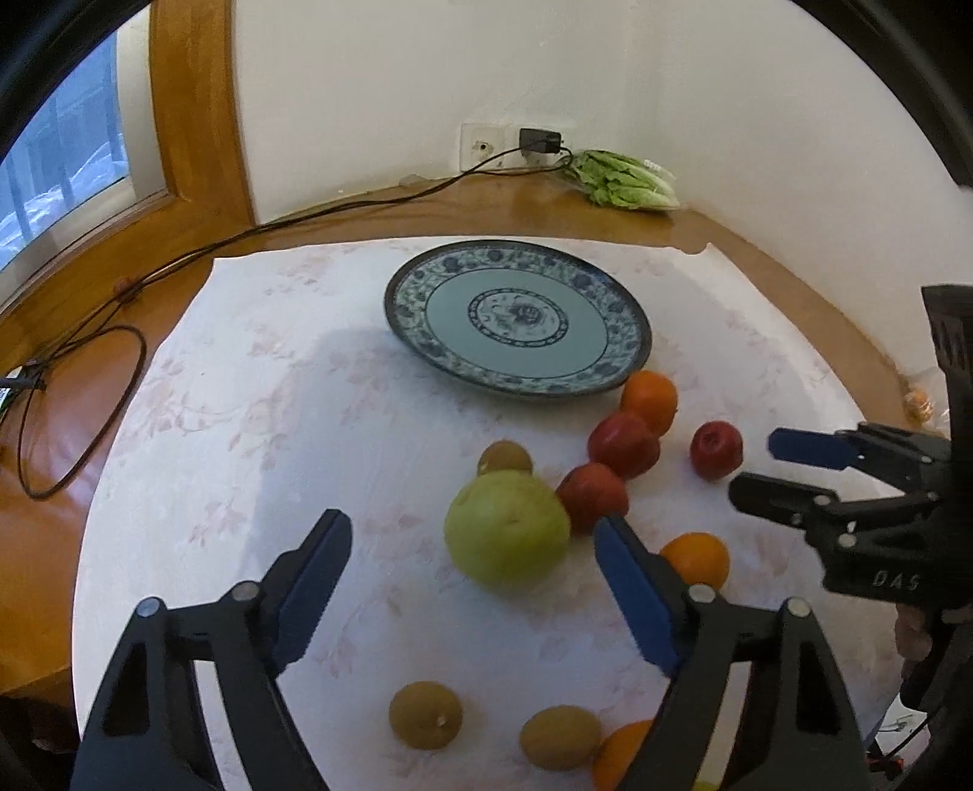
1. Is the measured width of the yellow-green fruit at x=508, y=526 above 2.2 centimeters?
yep
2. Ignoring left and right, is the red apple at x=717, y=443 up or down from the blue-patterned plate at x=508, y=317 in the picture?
down
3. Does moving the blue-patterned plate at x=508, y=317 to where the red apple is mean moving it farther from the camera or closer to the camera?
closer
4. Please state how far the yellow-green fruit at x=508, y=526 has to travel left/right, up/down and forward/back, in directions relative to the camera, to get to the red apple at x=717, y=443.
11 centimeters to the right, 2 centimeters up, 5 centimeters forward
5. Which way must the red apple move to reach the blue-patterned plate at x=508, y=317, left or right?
left
